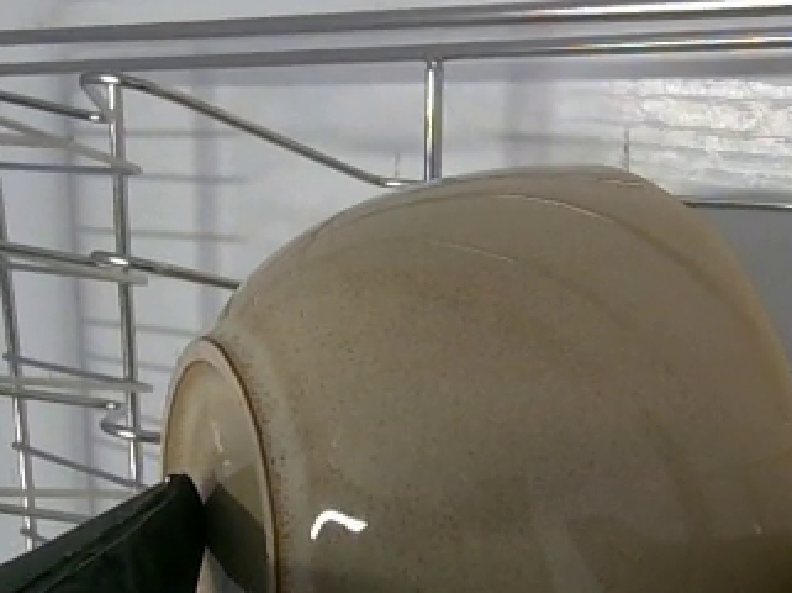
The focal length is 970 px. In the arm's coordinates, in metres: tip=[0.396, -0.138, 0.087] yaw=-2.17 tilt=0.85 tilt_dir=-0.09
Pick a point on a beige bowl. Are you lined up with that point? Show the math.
Beige bowl: at (487, 428)
Where the gripper would land if lowered vertically: (486, 506)
Offset right in the picture ≈ 0.016 m
Offset up in the picture ≈ 0.018 m
Picture right, in the arm's axes = (cos(yaw), sin(yaw)) = (cos(-2.17), sin(-2.17)) = (-0.564, -0.826)
Picture up, in the arm's axes = (-sin(yaw), cos(yaw)) = (0.826, -0.564)
Move = offset right · picture right + offset up · picture up = 0.016 · (-0.564, -0.826) + 0.018 · (0.826, -0.564) = (0.006, -0.023) m
Goal = tip + move = (0.396, -0.138) + (0.006, -0.023) = (0.402, -0.161) m
Length of the move = √(0.006² + (-0.023)²) = 0.024 m
Lined up (within 0.02 m)? 0.024 ≥ 0.02, so no
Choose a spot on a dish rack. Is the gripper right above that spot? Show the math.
Dish rack: at (60, 107)
Where the gripper would land if lowered vertically: (486, 506)
Offset right in the picture ≈ -0.211 m
Offset up in the picture ≈ 0.080 m
Picture right, in the arm's axes = (cos(yaw), sin(yaw)) = (cos(-2.17), sin(-2.17)) = (-0.564, -0.826)
Picture up, in the arm's axes = (-sin(yaw), cos(yaw)) = (0.826, -0.564)
Move = offset right · picture right + offset up · picture up = -0.211 · (-0.564, -0.826) + 0.080 · (0.826, -0.564) = (0.185, 0.129) m
Goal = tip + move = (0.396, -0.138) + (0.185, 0.129) = (0.581, -0.009) m
Length of the move = √(0.185² + 0.129²) = 0.226 m
Lined up (within 0.02 m)? 0.226 ≥ 0.02, so no
